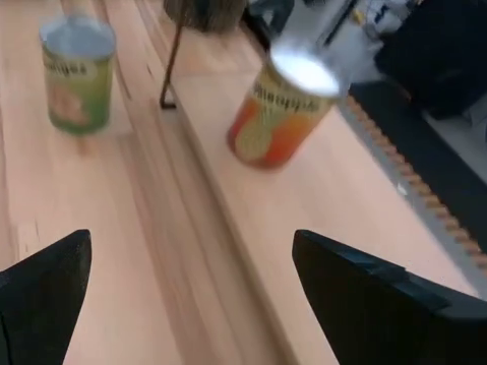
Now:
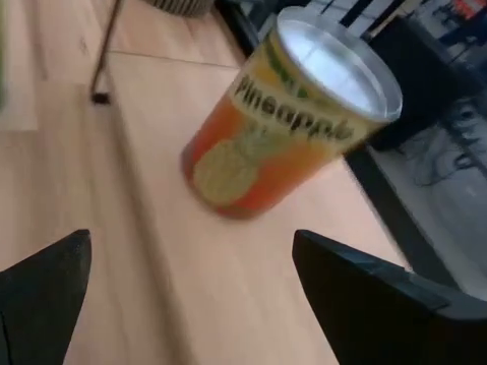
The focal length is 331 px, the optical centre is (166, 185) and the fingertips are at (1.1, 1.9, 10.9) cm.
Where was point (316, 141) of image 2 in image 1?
[300, 112]
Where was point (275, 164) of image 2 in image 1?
[280, 128]
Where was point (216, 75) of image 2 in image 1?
[242, 79]
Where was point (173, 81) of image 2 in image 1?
[215, 88]
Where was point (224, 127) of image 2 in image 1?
[249, 112]
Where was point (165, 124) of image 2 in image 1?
[214, 116]
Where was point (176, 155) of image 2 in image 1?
[223, 134]
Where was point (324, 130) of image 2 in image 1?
[303, 106]
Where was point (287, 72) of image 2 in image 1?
[276, 78]
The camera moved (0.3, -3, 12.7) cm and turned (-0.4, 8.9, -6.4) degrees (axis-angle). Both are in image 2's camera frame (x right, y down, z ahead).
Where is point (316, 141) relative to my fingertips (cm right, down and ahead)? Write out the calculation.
In image 1: (300, 112)
Lens distortion: small
Corrected for the turn = (300, 112) rotated by (0.4, -8.9, 6.4) degrees = (250, 125)
Parallax in x = 250 − 316 = -66 px
Pixels from centre = 250 − 166 = 84 px
Depth = (focal length × move right − pixels from centre × move ahead) / parallax = (331 × 0.3 − 84 × 12.7) / (-66) = (99.3 − 1066.8) / (-66) = -967.5 / (-66) = 14.7 cm
Right of the camera = (x − centre x) × depth / focal length = (316 − 166) × 14.7 / 331 = 6.7 cm
Down from the camera = (y − centre y) × depth / focal length = (141 − 185) × 14.7 / 331 = -2.0 cm
Offset = (right, down, depth) − fingertips = (6.7, -2.0, 14.7) − (1.1, 1.9, 10.9) = (5.6, -3.9, 3.8) cm
Is that point where the fingertips would close? no
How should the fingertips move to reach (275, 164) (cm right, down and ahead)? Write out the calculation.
In image 1: (280, 128)
Lens distortion: small
Corrected for the turn = (280, 128) rotated by (0.4, -8.9, 6.4) degrees = (231, 138)
Parallax in x = 231 − 275 = -44 px
Pixels from centre = 231 − 166 = 65 px
Depth = (focal length × move right − pixels from centre × move ahead) / parallax = (331 × 0.3 − 65 × 12.7) / (-44) = (99.3 − 825.5) / (-44) = -726.2 / (-44) = 16.5 cm
Right of the camera = (x − centre x) × depth / focal length = (275 − 166) × 16.5 / 331 = 5.4 cm
Down from the camera = (y − centre y) × depth / focal length = (164 − 185) × 16.5 / 331 = -1.0 cm
Offset = (right, down, depth) − fingertips = (5.4, -1.0, 16.5) − (1.1, 1.9, 10.9) = (4.3, -2.9, 5.6) cm
Is that point where the fingertips would close? no
